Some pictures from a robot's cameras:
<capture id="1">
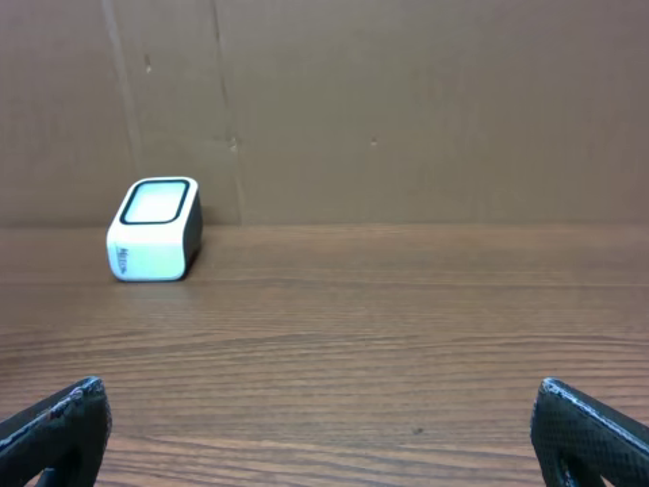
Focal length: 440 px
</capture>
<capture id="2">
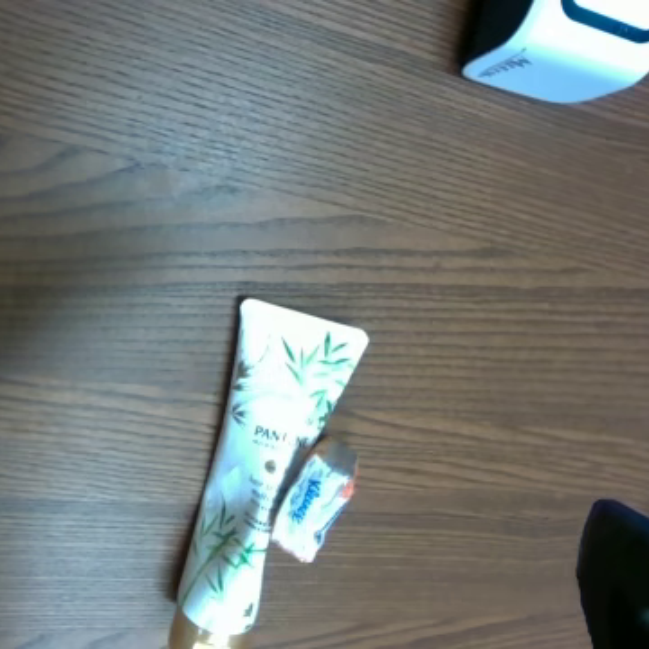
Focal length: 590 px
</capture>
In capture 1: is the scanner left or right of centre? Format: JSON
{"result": "left"}
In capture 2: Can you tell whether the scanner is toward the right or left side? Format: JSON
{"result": "right"}
